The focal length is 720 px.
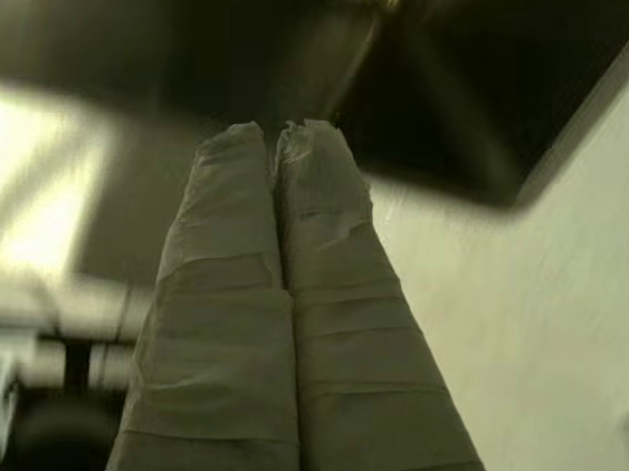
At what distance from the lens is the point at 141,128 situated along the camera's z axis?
0.985 feet

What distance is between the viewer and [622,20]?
327mm

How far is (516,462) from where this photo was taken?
472 millimetres

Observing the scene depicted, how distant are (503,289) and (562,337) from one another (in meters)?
0.051

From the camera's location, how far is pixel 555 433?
0.458m

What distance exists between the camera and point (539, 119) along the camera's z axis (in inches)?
14.03

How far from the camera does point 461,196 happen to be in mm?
356

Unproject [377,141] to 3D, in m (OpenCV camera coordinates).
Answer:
(0.029, -0.046, 0.357)

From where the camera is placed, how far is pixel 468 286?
0.387 metres

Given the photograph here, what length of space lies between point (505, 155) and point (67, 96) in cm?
21.1

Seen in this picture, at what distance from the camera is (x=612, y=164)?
14.11 inches

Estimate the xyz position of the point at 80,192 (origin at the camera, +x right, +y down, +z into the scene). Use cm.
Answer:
(-10.5, -1.9, 31.1)

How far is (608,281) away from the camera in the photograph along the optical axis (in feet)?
1.307

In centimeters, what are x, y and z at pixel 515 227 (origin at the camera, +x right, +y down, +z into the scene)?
(9.5, -0.5, 36.9)
